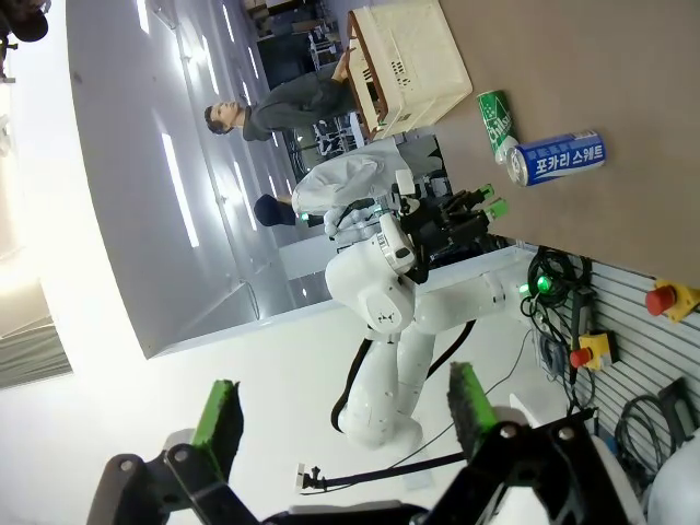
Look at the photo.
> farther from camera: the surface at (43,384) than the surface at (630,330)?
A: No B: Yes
B
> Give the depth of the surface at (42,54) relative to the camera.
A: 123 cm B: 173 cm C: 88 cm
B
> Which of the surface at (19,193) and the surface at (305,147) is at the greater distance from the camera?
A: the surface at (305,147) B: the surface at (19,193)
A
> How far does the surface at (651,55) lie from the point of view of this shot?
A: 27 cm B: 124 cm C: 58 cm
A
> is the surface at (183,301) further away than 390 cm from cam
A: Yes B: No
B
